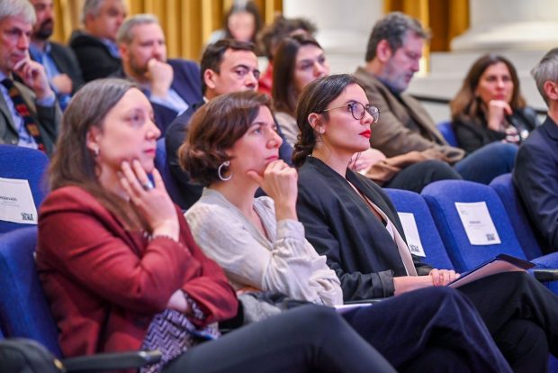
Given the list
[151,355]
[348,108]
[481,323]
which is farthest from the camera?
[348,108]

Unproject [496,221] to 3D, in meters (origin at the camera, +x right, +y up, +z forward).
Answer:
(0.77, -0.12, 6.08)

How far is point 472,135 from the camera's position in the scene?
835cm

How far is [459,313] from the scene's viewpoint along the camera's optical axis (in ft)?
12.9

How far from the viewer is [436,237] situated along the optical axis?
222 inches

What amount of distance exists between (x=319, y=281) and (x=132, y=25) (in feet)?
13.7

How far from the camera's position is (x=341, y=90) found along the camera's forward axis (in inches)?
195

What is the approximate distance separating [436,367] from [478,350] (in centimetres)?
12

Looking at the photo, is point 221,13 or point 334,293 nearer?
point 334,293

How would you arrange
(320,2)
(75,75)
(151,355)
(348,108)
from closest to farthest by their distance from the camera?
(151,355) < (348,108) < (75,75) < (320,2)

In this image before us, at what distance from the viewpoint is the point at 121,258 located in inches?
132

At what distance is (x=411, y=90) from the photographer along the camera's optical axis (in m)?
10.3

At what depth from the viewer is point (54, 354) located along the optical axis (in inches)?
137

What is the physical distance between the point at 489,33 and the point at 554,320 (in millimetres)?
5580

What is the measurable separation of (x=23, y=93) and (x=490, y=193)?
1829 mm

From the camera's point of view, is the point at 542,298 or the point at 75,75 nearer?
the point at 542,298

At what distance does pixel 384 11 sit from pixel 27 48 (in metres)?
5.07

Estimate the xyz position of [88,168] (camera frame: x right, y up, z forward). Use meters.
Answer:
(-0.40, 0.04, 3.62)

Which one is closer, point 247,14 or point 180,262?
point 180,262

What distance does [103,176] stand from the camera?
3687mm

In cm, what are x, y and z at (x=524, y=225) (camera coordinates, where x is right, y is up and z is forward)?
(89, -14, 620)

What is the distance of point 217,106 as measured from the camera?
13.9 ft

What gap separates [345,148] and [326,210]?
316 millimetres
